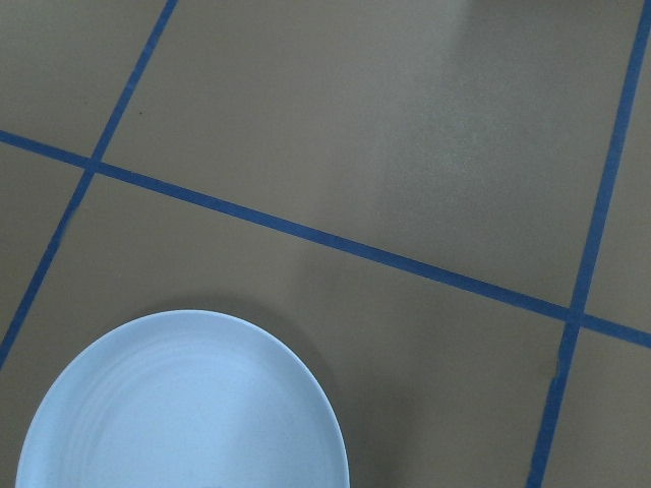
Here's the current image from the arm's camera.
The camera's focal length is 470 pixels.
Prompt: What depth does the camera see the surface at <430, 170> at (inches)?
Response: 14.6 in

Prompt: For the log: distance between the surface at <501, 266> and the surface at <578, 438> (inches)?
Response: 5.0 in

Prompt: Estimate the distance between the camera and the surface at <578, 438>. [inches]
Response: 12.6 in

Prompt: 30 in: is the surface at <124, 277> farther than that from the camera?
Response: nope

